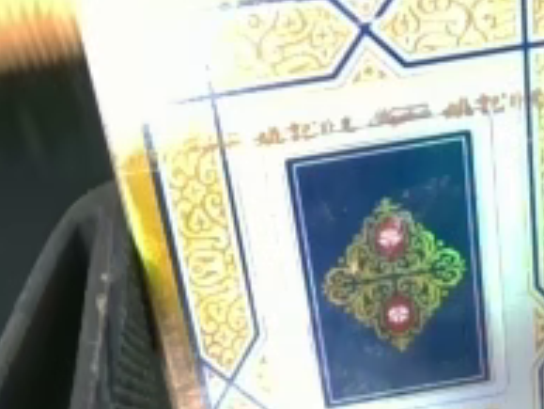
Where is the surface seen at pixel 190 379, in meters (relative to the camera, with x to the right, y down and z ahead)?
(-0.011, 0.023, 0.120)

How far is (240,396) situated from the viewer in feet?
0.397

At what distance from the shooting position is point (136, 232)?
4.43 inches

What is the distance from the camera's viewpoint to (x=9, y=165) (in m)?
0.247

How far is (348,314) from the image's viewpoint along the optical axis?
117mm

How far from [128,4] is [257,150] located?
2.2cm

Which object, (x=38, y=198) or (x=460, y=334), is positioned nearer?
(x=460, y=334)

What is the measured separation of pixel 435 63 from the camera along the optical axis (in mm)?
106

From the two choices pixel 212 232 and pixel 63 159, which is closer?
pixel 212 232

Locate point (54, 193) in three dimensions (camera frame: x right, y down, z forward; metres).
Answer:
(-0.058, -0.003, 0.248)

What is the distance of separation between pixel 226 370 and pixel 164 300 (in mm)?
13

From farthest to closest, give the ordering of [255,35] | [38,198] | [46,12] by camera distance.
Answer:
[38,198] > [46,12] > [255,35]

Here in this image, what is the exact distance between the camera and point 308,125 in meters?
0.108

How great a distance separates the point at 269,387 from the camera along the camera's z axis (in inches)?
4.75

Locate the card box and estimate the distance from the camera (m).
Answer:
(387,263), 0.115 m

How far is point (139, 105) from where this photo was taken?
107 mm

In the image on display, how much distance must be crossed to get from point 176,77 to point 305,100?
0.015 meters

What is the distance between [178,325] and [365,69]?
0.040 meters
